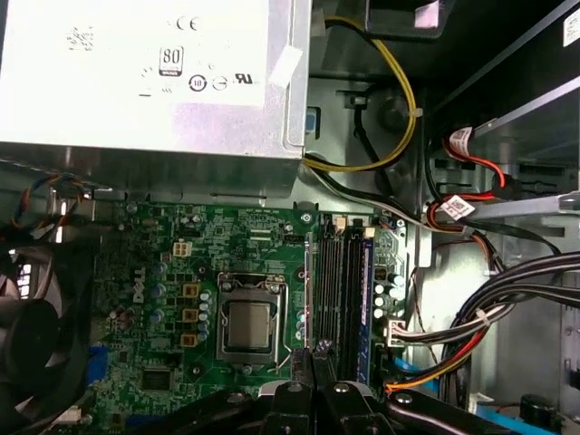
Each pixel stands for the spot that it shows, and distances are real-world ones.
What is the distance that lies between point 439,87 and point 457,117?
77 millimetres

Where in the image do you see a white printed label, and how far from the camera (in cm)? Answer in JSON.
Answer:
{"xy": [173, 63], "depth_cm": 13.3}

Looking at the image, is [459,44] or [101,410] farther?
[101,410]

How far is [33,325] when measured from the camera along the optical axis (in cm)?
16.8

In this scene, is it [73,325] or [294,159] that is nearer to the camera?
[294,159]

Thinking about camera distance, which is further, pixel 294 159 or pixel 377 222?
pixel 377 222

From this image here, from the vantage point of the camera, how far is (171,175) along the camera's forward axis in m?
0.193

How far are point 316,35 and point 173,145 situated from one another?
123 millimetres

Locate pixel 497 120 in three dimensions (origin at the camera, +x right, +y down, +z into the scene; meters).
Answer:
(0.117, -0.057, 0.199)

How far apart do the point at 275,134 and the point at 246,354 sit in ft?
0.612

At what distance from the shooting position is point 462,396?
0.719 feet

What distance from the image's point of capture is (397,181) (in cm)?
28.9

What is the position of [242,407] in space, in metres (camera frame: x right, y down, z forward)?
(-0.012, 0.050, 0.096)

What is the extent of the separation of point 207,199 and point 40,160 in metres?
0.128

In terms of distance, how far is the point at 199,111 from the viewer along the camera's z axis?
0.133 m

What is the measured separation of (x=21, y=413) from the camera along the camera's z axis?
6.69 inches

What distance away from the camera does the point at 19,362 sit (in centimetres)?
16.0

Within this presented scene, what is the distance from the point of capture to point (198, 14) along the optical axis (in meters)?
0.134
